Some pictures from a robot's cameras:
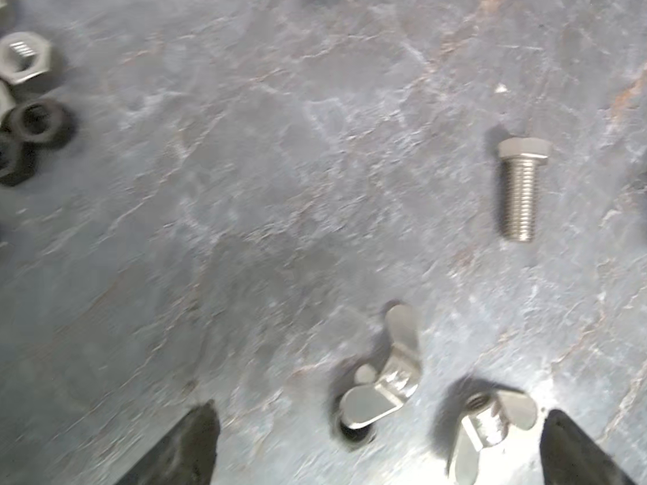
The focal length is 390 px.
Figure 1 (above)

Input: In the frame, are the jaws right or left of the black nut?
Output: right
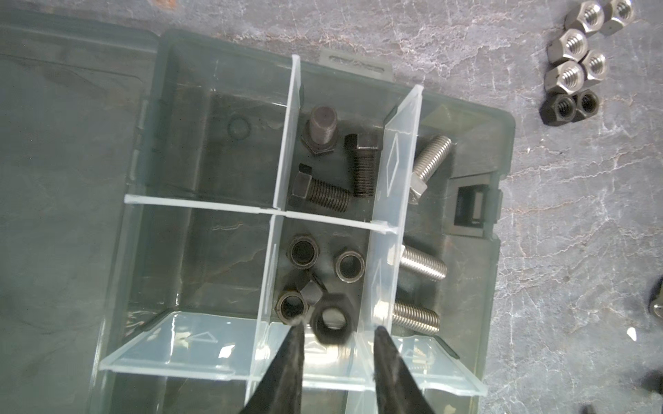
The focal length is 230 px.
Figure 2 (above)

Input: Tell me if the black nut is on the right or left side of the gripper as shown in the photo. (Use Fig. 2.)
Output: right
